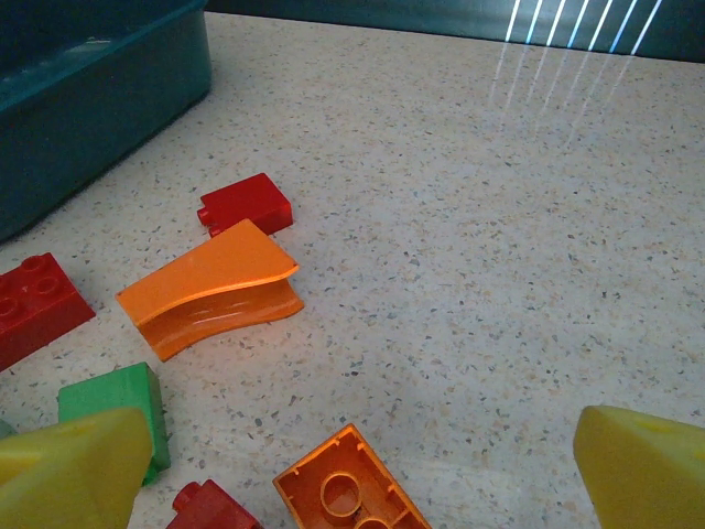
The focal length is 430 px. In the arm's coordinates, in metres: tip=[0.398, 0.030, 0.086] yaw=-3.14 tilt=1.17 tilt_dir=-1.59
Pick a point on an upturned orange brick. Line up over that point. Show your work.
Upturned orange brick: at (347, 489)
Spot straight below the gripper: (353, 492)
Offset right in the picture ≈ -0.002 m
Offset up in the picture ≈ 0.001 m
Picture right, in the arm's axes = (cos(yaw), sin(yaw)) = (cos(-3.14), sin(-3.14)) = (-1.000, -0.002)
Picture up, in the arm's axes = (-sin(yaw), cos(yaw)) = (0.002, -1.000)
Move = offset right × picture right + offset up × picture up = -0.002 × (-1.000, -0.002) + 0.001 × (0.002, -1.000) = (0.002, -0.001) m
New position = tip + move = (0.398, 0.030) + (0.002, -0.001) = (0.400, 0.029) m
Length of the move = √(0.002² + (-0.001)²) = 0.002 m
Lined up before the move (within 0.02 m)? 0.002 < 0.02, so yes
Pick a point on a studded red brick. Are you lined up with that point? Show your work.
Studded red brick: at (33, 291)
Spot straight below the gripper: (353, 492)
Offset right in the picture ≈ -0.138 m
Offset up in the picture ≈ 0.077 m
Picture right, in the arm's axes = (cos(yaw), sin(yaw)) = (cos(-3.14), sin(-3.14)) = (-1.000, -0.002)
Picture up, in the arm's axes = (-sin(yaw), cos(yaw)) = (0.002, -1.000)
Move = offset right × picture right + offset up × picture up = -0.138 × (-1.000, -0.002) + 0.077 × (0.002, -1.000) = (0.138, -0.077) m
New position = tip + move = (0.398, 0.030) + (0.138, -0.077) = (0.536, -0.047) m
Length of the move = √(0.138² + (-0.077)²) = 0.158 m
Lined up (within 0.02 m)? 0.158 ≥ 0.02, so no
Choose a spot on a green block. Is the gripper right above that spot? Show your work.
Green block: at (119, 386)
Spot straight below the gripper: (353, 492)
Offset right in the picture ≈ -0.088 m
Offset up in the picture ≈ 0.037 m
Picture right, in the arm's axes = (cos(yaw), sin(yaw)) = (cos(-3.14), sin(-3.14)) = (-1.000, -0.002)
Picture up, in the arm's axes = (-sin(yaw), cos(yaw)) = (0.002, -1.000)
Move = offset right × picture right + offset up × picture up = -0.088 × (-1.000, -0.002) + 0.037 × (0.002, -1.000) = (0.088, -0.037) m
New position = tip + move = (0.398, 0.030) + (0.088, -0.037) = (0.486, -0.007) m
Length of the move = √(0.088² + (-0.037)²) = 0.095 m
Lined up (within 0.02 m)? 0.095 ≥ 0.02, so no
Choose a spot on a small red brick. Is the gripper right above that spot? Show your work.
Small red brick: at (245, 203)
Spot straight below the gripper: (353, 492)
Offset right in the picture ≈ -0.057 m
Offset up in the picture ≈ 0.139 m
Picture right, in the arm's axes = (cos(yaw), sin(yaw)) = (cos(-3.14), sin(-3.14)) = (-1.000, -0.002)
Picture up, in the arm's axes = (-sin(yaw), cos(yaw)) = (0.002, -1.000)
Move = offset right × picture right + offset up × picture up = -0.057 × (-1.000, -0.002) + 0.139 × (0.002, -1.000) = (0.057, -0.139) m
New position = tip + move = (0.398, 0.030) + (0.057, -0.139) = (0.455, -0.109) m
Length of the move = √(0.057² + (-0.139)²) = 0.150 m
Lined up (within 0.02 m)? 0.150 ≥ 0.02, so no
